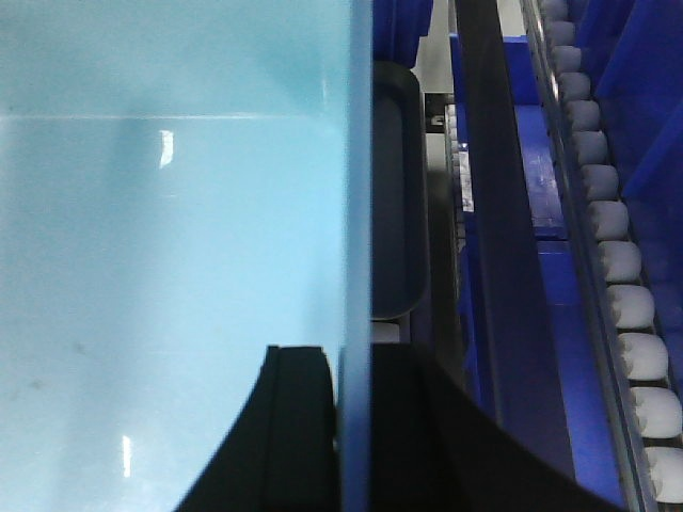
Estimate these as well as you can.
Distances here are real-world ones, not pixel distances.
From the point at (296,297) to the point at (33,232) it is 0.108m.
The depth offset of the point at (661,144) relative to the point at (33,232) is 0.132m.
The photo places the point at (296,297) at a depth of 0.223m.
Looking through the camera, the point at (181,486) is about 0.205m away.
